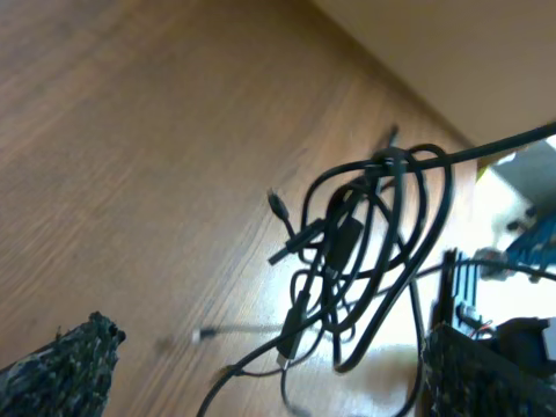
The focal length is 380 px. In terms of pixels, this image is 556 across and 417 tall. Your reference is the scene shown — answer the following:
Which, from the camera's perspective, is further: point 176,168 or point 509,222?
point 509,222

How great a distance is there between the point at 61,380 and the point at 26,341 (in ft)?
1.054

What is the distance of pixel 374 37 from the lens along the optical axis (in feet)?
2.599

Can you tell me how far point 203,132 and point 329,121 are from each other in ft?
0.798

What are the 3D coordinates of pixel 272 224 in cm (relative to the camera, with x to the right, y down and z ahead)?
(-0.7, 2.1, 50.5)

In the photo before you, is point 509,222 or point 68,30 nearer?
point 68,30

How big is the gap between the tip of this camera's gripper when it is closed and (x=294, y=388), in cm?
37.5

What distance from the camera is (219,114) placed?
537 mm

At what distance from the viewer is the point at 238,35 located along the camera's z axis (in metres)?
0.626

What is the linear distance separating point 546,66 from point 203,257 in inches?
28.91

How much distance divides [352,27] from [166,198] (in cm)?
58.7

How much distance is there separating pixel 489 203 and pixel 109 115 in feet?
8.094

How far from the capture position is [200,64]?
559 millimetres

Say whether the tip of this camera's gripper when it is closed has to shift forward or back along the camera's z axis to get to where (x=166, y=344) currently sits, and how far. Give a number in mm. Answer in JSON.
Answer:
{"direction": "forward", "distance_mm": 284}

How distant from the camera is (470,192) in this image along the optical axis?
0.792m

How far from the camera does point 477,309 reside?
60.1 cm

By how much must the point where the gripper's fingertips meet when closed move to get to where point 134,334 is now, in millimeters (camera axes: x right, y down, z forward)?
(-140, 90, 274)

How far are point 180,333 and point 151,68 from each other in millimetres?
348

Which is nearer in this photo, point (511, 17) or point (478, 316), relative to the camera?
point (478, 316)

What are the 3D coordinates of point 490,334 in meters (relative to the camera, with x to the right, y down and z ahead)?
(0.313, 0.185, 0.549)

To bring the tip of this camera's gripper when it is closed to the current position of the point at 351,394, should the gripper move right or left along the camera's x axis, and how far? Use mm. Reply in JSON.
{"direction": "right", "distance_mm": 91}

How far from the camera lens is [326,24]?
0.776 m

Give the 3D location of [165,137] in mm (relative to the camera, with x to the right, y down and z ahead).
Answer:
(-144, -90, 478)

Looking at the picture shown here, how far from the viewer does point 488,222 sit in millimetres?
2274

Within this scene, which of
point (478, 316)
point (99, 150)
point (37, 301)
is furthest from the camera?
point (478, 316)

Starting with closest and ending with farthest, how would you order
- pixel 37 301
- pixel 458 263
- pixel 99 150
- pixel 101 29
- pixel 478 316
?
pixel 37 301 → pixel 99 150 → pixel 101 29 → pixel 478 316 → pixel 458 263

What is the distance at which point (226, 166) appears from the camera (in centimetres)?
50.6
